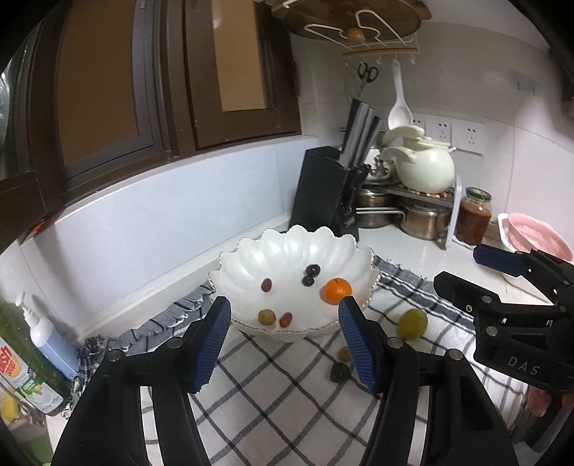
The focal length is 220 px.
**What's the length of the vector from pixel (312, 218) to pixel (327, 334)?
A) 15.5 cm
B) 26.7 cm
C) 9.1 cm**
B

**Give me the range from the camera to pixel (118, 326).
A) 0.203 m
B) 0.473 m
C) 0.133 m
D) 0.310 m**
D

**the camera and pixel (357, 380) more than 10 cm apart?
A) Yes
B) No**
A

